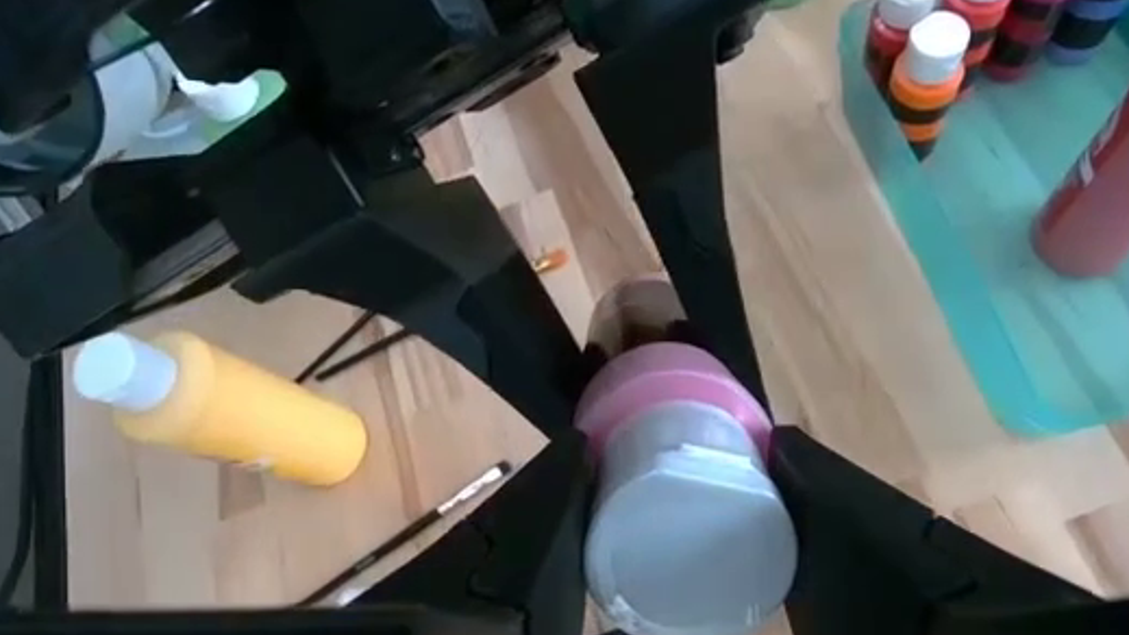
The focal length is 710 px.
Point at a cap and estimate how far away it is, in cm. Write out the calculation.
Pixel: (122, 368)
Opposite edges: (115, 404), (134, 339)
Span in the image = √((134 - 115)² + (404 - 339)²) = 68 px
Physical span ≈ 2.7 cm
Depth = focal length × physical span / span in the image = 710 × 2.7 / 68 = 28.2 cm
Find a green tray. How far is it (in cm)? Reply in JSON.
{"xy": [1086, 351], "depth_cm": 36.9}
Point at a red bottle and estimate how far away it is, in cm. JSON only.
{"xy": [906, 3], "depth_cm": 35.1}
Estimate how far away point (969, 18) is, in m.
0.367
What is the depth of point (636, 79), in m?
0.103
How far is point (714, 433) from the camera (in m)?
0.095
